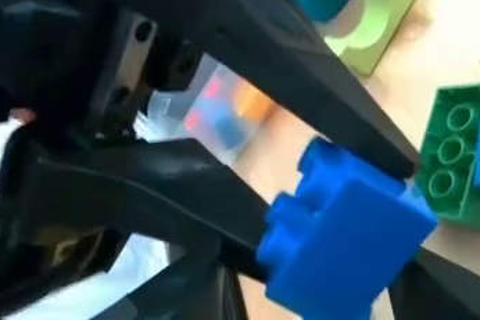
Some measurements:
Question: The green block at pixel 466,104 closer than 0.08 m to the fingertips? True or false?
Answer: false

